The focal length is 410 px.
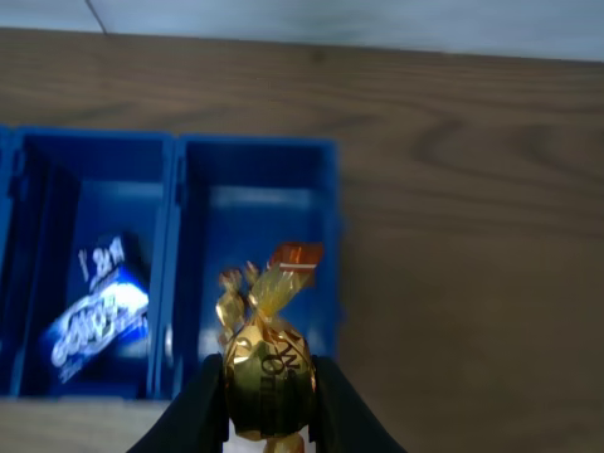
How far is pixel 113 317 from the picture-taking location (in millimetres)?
253

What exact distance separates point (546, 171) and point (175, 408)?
0.378 metres

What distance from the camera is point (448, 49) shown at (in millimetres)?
366

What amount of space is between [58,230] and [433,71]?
1.093ft

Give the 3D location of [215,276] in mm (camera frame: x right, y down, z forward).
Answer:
(-66, 38, 312)

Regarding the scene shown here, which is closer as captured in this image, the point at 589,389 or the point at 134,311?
the point at 134,311

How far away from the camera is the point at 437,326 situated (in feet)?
1.054

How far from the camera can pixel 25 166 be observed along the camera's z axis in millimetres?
243

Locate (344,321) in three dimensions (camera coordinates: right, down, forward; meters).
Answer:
(0.032, 0.072, 0.315)

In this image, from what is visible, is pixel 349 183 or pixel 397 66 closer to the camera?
pixel 349 183

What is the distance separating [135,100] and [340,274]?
223 millimetres

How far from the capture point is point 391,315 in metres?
0.320

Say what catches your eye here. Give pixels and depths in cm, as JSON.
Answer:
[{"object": "gold foil candy", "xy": [269, 359], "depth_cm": 8.3}]

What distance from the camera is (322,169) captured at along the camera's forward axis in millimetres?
264

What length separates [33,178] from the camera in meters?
0.255

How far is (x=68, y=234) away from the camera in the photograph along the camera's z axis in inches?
11.79

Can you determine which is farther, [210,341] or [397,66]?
[397,66]

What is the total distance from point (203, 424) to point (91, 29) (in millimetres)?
385
